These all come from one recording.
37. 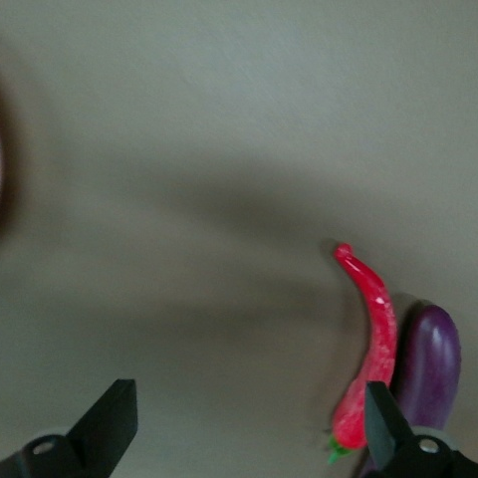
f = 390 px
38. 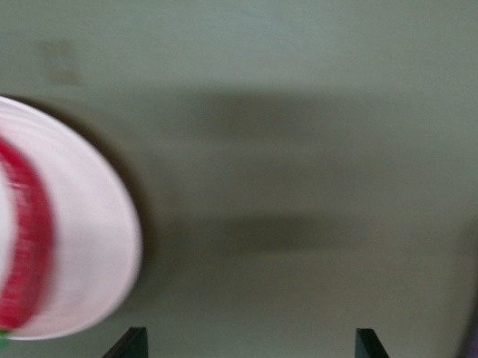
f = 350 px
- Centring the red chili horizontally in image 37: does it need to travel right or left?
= left
